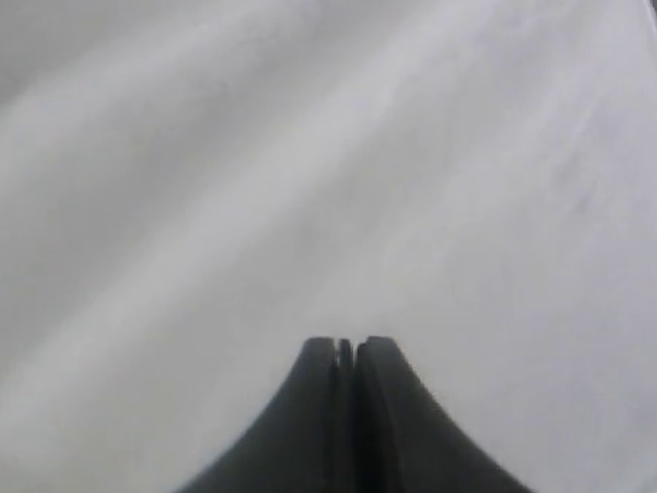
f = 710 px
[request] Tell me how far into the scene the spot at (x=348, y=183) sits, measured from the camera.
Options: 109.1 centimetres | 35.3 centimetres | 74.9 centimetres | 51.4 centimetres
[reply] 74.9 centimetres
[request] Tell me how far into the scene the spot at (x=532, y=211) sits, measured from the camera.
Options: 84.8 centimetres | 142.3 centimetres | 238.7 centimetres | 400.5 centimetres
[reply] 84.8 centimetres
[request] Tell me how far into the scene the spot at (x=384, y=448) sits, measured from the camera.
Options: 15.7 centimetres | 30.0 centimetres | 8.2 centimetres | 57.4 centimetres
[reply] 8.2 centimetres
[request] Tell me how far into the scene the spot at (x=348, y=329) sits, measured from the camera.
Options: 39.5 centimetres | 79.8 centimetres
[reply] 79.8 centimetres
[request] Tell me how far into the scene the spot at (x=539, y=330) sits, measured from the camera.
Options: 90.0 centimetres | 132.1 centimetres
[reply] 90.0 centimetres
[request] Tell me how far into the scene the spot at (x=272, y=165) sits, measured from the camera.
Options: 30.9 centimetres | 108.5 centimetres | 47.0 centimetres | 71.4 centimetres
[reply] 71.4 centimetres
